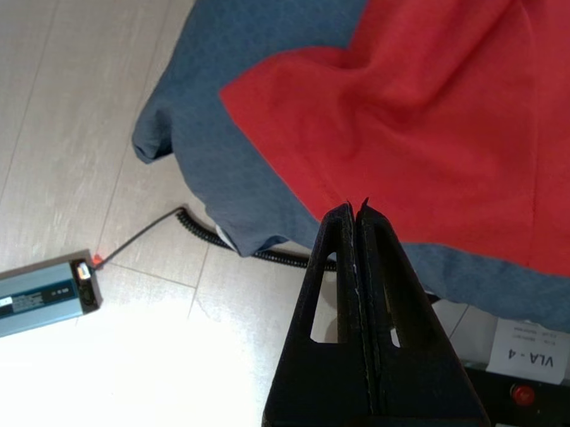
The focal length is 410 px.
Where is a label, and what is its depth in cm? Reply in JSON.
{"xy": [532, 348], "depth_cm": 54.3}
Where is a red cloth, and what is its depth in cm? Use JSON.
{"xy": [515, 117], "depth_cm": 20.6}
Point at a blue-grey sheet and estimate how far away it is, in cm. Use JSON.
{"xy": [175, 127], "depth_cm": 24.9}
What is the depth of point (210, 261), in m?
0.795
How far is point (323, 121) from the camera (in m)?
0.202
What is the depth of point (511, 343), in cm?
54.4
